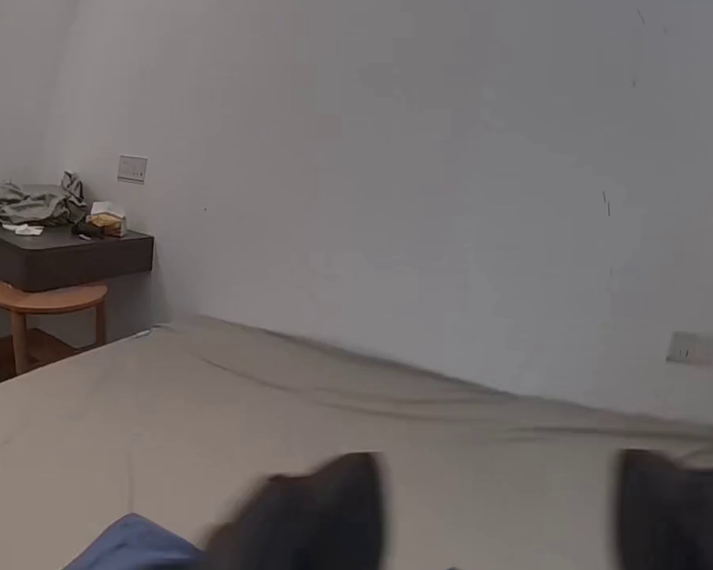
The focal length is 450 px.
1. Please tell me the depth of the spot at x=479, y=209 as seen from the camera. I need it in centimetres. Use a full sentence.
The spot at x=479, y=209 sits 132.8 centimetres from the camera.
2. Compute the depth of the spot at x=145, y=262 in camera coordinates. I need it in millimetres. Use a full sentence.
From the viewpoint of this photo, the spot at x=145, y=262 is 1756 millimetres away.
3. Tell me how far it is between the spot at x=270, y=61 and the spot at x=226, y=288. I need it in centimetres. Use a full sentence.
The 3D distance between the spot at x=270, y=61 and the spot at x=226, y=288 comes to 82.2 centimetres.
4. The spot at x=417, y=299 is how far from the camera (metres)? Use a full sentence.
The spot at x=417, y=299 is at a depth of 1.438 metres.
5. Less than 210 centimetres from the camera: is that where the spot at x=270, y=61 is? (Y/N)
Y.
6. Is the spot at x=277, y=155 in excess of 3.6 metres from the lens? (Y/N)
N.
